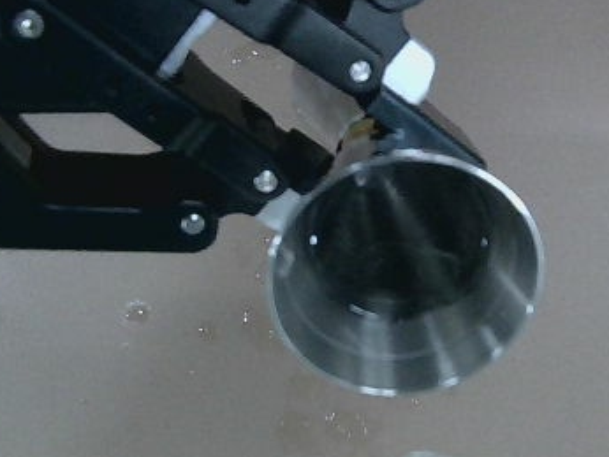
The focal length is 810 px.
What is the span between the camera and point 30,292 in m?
0.406

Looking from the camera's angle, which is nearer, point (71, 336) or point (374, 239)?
point (374, 239)

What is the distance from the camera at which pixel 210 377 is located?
0.406 metres

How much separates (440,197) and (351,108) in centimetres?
4.0

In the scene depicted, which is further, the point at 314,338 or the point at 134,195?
the point at 134,195

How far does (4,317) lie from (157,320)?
3.00 inches

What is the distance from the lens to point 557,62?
339mm

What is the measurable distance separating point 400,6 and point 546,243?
22.2 centimetres

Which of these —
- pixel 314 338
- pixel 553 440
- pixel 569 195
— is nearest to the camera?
pixel 314 338

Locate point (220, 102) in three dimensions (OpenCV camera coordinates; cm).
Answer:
(-1.8, -2.8, 18.0)

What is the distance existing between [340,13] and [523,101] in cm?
19.6

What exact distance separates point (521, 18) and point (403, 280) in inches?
8.25

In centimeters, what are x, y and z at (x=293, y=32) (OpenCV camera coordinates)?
(-0.2, -4.0, 16.5)

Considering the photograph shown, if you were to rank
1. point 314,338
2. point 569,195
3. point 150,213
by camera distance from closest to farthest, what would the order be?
point 314,338
point 150,213
point 569,195

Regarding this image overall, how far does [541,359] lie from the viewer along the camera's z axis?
0.380m

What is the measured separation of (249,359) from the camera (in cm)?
40.1

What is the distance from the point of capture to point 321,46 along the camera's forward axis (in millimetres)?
168

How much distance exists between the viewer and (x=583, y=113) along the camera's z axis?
0.343 metres

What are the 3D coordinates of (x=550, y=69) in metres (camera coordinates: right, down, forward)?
(0.105, -0.068, 0.340)

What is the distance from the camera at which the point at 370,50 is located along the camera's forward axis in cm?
17.0

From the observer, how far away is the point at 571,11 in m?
0.332

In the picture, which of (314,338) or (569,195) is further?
(569,195)
